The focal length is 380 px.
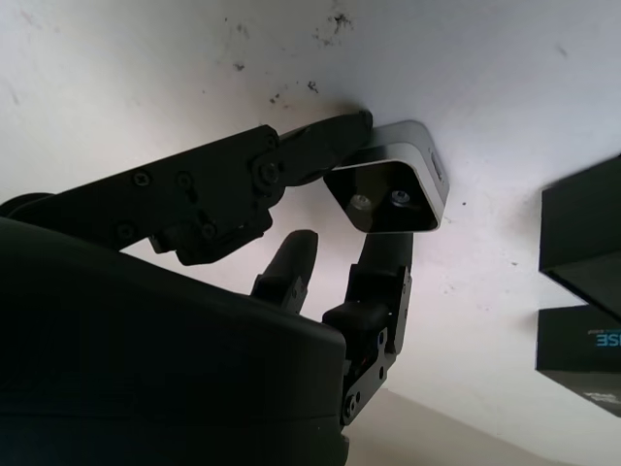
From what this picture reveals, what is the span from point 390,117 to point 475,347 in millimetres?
277

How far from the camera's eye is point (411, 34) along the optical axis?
0.400ft

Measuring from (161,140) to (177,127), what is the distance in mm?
22

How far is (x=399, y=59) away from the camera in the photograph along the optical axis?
0.428 feet

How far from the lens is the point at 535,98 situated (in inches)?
4.93

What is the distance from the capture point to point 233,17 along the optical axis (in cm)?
13.9

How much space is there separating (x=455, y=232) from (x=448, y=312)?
12.1 cm

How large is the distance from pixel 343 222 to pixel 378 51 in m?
0.119

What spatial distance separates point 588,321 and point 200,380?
0.768ft

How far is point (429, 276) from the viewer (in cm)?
25.7

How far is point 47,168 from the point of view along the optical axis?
1.023ft

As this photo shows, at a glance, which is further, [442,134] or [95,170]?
[95,170]

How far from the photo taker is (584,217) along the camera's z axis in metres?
0.129

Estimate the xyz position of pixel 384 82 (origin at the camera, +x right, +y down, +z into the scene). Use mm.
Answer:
(24, -56, 140)

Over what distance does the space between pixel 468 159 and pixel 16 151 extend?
0.340 m

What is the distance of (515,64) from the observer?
0.118m

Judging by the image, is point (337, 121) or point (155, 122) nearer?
point (337, 121)

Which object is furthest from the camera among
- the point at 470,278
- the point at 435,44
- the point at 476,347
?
the point at 476,347

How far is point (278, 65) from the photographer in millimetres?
150

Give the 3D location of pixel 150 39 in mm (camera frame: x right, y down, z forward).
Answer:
(-71, -82, 160)

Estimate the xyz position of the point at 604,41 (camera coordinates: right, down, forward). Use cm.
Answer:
(7.9, -5.3, 10.5)

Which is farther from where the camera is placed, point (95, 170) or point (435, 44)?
point (95, 170)

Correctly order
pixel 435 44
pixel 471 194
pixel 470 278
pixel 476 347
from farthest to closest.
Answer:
pixel 476 347 → pixel 470 278 → pixel 471 194 → pixel 435 44
